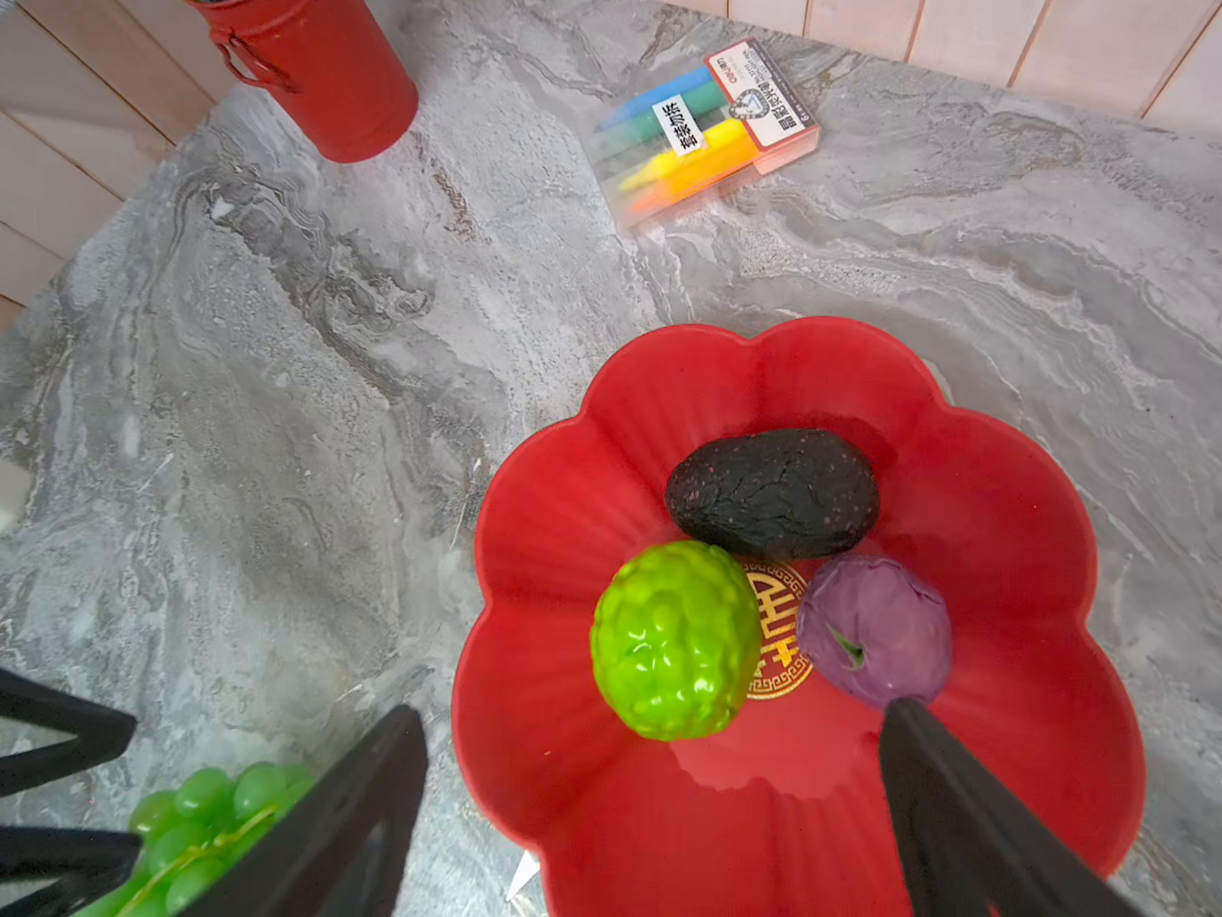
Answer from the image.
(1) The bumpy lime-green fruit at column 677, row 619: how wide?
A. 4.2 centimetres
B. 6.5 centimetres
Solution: B
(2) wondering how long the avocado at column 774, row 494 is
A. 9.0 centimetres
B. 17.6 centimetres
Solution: A
